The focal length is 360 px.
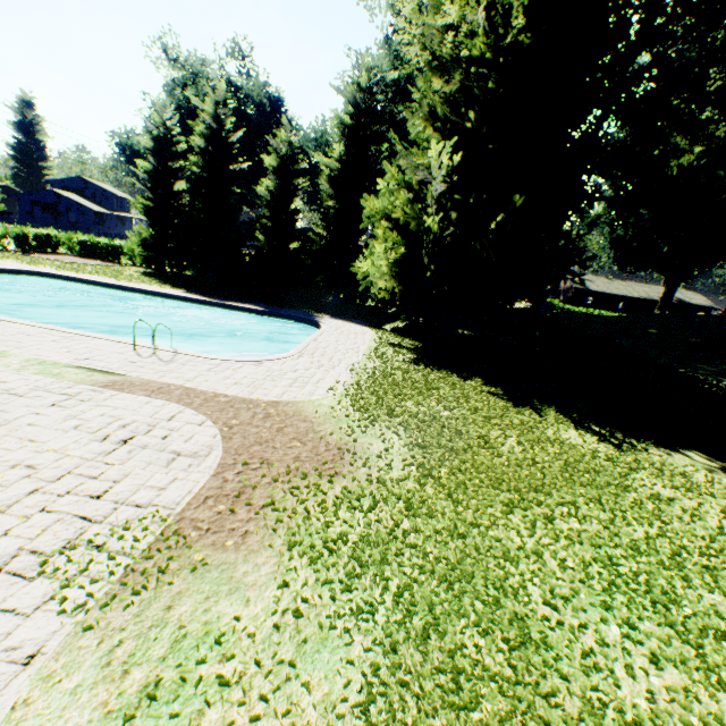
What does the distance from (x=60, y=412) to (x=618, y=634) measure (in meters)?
9.95

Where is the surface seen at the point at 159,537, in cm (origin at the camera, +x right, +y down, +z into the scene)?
(-266, 228, 475)

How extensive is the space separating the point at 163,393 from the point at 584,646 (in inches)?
361

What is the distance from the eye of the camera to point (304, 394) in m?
10.2

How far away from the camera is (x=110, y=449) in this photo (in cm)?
641

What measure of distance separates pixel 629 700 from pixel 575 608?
3.24 ft

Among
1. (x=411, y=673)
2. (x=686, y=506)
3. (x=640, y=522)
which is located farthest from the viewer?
(x=686, y=506)

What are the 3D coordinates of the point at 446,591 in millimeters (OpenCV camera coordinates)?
(1060, 2905, 4613)

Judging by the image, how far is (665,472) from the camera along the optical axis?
29.3ft

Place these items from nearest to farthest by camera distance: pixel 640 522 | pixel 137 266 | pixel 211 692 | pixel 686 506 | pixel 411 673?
pixel 211 692 < pixel 411 673 < pixel 640 522 < pixel 686 506 < pixel 137 266

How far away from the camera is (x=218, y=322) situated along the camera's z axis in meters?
22.1

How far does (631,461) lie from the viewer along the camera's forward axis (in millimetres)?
9227

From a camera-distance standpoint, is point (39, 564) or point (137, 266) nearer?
point (39, 564)

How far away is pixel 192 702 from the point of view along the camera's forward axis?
10.4 feet

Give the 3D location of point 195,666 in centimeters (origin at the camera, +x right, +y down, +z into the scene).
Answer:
(-158, 287, 344)

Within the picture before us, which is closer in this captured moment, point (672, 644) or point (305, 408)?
point (672, 644)

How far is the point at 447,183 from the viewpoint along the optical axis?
49.1 ft

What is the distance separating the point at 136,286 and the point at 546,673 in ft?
85.2

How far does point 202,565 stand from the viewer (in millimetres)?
4473

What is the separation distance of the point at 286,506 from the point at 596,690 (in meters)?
4.23

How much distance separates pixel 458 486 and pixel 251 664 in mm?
4514

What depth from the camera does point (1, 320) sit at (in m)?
12.3

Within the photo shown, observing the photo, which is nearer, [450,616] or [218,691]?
[218,691]
